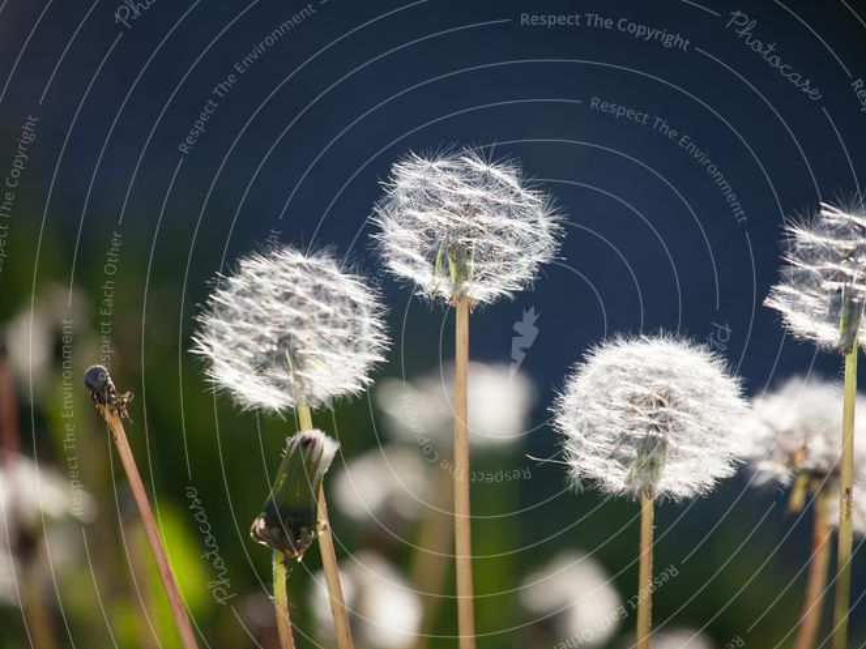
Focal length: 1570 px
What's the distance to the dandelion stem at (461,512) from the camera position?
roughly 38.4 cm
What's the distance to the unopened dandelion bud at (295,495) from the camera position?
roughly 33.1 cm
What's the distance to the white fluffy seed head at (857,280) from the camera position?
roughly 38.4 cm
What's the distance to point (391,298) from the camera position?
roughly 41.7 cm
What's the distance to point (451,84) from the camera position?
roughly 42.5 cm
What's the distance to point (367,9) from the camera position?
roughly 42.4 cm
